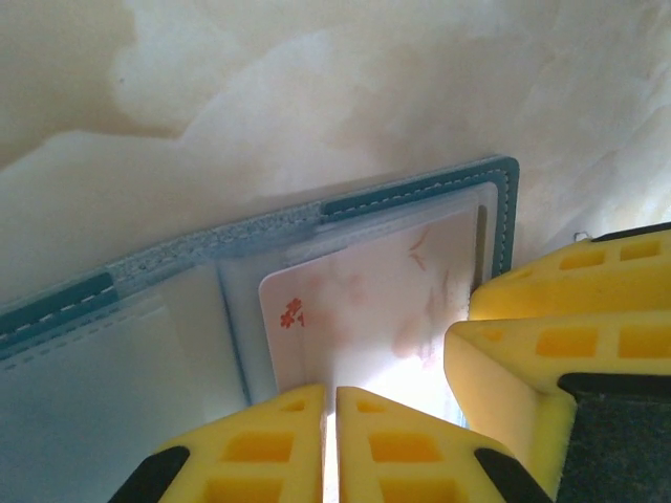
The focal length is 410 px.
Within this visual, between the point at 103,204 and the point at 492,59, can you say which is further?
the point at 492,59

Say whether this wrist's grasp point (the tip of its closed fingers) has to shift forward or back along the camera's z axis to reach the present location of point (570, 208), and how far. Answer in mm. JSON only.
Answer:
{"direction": "forward", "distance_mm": 38}

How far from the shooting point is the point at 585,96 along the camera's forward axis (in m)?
0.115

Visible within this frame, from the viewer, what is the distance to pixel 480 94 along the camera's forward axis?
98mm

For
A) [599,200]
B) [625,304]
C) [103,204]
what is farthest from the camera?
[599,200]

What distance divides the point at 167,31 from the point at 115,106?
0.014m

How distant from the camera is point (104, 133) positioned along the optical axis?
0.065 meters

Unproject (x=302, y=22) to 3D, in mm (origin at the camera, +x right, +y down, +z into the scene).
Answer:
(-5, -41, 73)

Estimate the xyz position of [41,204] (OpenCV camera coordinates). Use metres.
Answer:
(-0.046, -0.008, 0.065)

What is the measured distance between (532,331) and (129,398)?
79 mm

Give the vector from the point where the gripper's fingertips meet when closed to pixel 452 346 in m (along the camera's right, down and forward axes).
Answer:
(0.028, -0.013, 0.001)

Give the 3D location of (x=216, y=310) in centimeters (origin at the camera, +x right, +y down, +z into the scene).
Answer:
(-2.2, 1.1, 8.0)

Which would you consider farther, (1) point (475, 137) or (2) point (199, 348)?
(1) point (475, 137)

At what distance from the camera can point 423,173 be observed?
98mm

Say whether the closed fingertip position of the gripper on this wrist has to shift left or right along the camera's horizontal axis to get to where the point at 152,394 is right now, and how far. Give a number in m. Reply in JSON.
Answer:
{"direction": "left", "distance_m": 0.035}

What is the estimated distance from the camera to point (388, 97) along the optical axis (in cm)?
8.7

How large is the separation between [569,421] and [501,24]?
0.084 metres

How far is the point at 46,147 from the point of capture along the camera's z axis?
62 mm

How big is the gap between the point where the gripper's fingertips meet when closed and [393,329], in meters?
0.023

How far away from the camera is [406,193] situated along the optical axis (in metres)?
0.097

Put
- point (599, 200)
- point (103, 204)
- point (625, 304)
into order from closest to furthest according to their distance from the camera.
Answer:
point (103, 204) → point (625, 304) → point (599, 200)

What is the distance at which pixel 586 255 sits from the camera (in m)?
0.104

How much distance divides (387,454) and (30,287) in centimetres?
6.7

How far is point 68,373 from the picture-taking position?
0.237 feet

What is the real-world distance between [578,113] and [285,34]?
91 mm

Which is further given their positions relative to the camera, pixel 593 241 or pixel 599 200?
pixel 599 200

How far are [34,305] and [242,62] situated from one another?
5.4 centimetres
